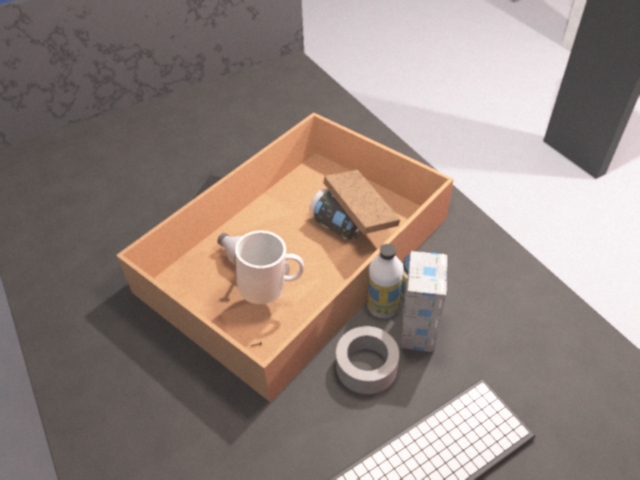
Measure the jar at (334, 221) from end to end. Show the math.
Physical size ≈ 12.7 cm
Opposite edges: (314, 196), (349, 240)
Apparent size = √((349 − 314)² + (240 − 196)²) = 56 px
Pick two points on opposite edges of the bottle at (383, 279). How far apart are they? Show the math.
Physical size ≈ 6.0 cm
Opposite edges: (369, 279), (401, 281)
Apparent size = √((401 − 369)² + (281 − 279)²) = 32 px
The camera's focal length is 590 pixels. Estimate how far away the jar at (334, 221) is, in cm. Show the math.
Depth = focal length × physical size / apparent size = 590 × 12.7 / 56 = 133.8 cm
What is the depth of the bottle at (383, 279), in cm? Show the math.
Depth = focal length × physical size / apparent size = 590 × 6.0 / 32 = 110.6 cm
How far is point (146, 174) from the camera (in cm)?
150.9
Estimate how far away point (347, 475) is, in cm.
95.9
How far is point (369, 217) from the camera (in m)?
1.23
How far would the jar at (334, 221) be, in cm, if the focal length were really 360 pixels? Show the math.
Depth = focal length × physical size / apparent size = 360 × 12.7 / 56 = 81.6 cm
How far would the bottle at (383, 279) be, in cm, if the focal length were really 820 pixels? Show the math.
Depth = focal length × physical size / apparent size = 820 × 6.0 / 32 = 153.8 cm
